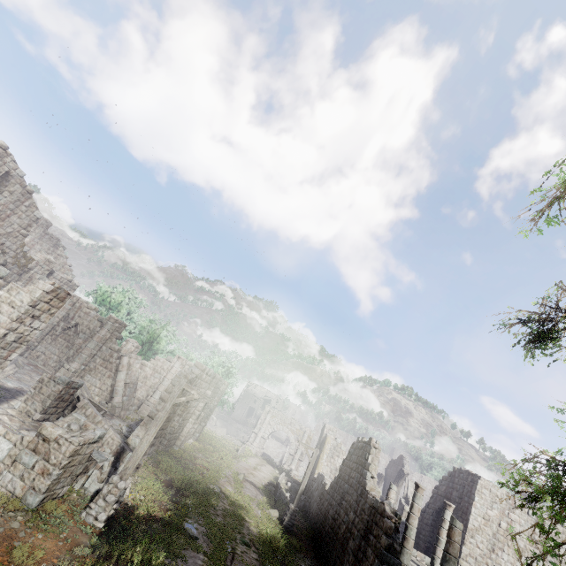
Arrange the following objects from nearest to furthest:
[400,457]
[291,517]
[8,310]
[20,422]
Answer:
[8,310] → [20,422] → [291,517] → [400,457]

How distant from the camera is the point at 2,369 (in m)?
10.5

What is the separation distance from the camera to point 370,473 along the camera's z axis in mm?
15375

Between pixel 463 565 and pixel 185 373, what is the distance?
2241 centimetres

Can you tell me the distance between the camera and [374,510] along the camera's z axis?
12953 mm

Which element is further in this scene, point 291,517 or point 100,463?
point 291,517

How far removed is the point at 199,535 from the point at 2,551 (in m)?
6.92

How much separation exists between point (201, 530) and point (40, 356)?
20884mm

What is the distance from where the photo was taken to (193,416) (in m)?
21.8

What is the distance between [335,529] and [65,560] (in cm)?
1437

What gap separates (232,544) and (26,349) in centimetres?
2244

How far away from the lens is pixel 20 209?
2309 centimetres

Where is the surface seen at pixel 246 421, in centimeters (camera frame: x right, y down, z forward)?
(-973, 3668, 7500)

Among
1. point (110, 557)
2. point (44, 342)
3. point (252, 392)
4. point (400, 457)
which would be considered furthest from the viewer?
point (252, 392)

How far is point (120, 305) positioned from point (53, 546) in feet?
127

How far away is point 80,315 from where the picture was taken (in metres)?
24.9

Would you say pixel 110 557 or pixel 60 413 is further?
pixel 60 413

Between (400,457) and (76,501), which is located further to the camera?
(400,457)

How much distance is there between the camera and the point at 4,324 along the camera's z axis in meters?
10.0

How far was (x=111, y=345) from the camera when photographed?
23953 millimetres

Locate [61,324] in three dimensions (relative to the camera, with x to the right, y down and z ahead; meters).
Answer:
(-19.17, 3.56, 24.48)

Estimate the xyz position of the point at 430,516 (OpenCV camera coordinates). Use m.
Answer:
(12.60, 20.02, 24.22)

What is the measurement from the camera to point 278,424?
39.4 m
